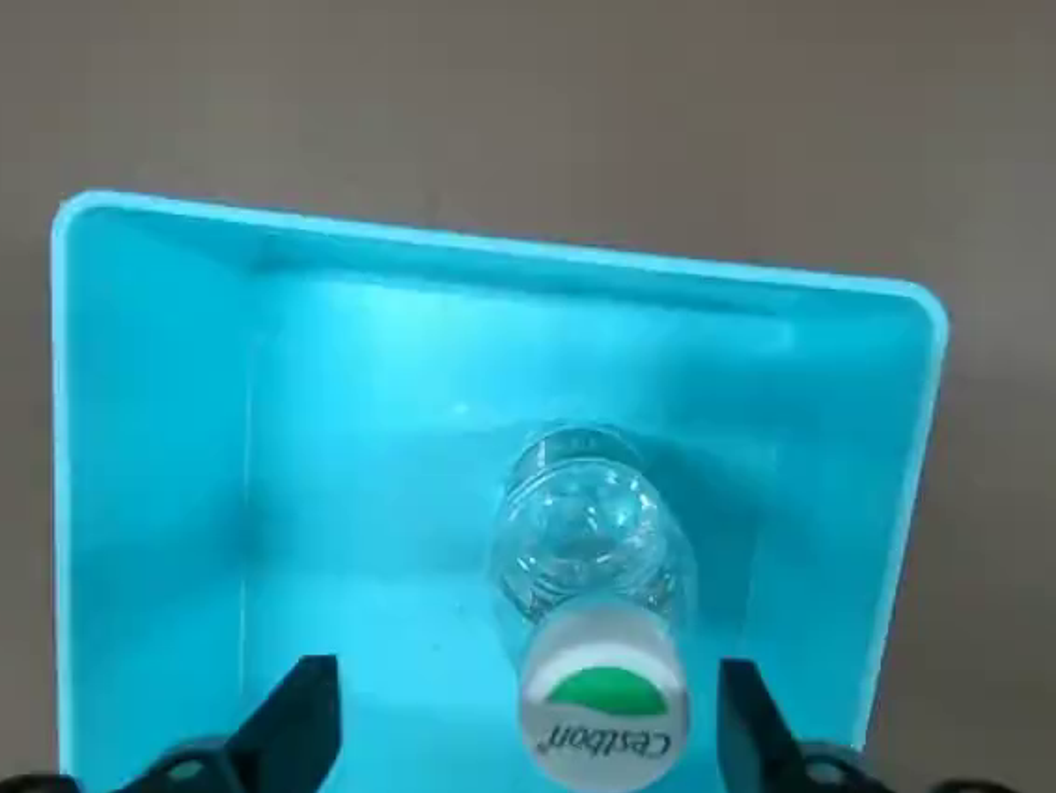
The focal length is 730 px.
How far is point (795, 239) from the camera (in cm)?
28.8
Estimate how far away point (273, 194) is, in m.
0.284
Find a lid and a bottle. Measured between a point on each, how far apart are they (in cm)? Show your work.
Lid: pixel (601, 715), depth: about 12.8 cm
Bottle: pixel (594, 562), depth: about 17.7 cm
Gap in the image plane: about 1.9 cm
Depth gap = 17.7 - 12.8 = 4.9 cm
Distance = sqrt(gap in the image plane^2 + depth gap^2) = sqrt(1.9^2 + 4.9^2) = 5.3 cm
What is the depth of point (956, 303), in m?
0.293
